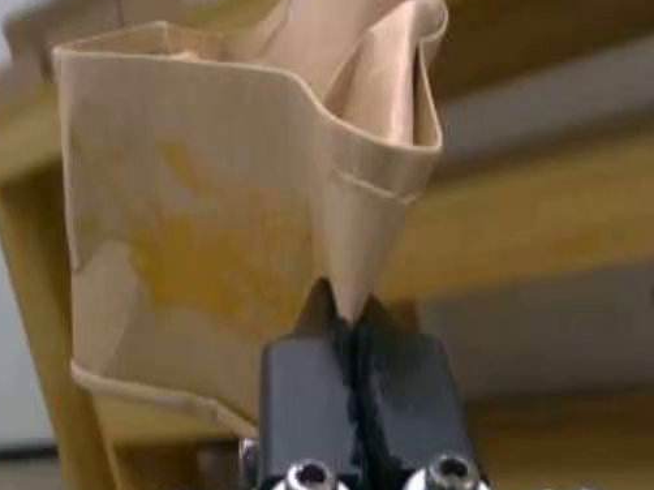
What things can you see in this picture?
A stained paper or fabric bag, gripper jaws, and a wooden frame or shelf
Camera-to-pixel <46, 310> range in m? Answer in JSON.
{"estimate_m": 1.3}
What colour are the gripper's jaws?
Black or dark grey
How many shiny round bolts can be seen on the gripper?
Two
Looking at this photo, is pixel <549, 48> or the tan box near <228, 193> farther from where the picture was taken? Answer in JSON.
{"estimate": "pixel <549, 48>"}
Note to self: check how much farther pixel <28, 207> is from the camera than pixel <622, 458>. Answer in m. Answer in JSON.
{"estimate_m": 0.3}
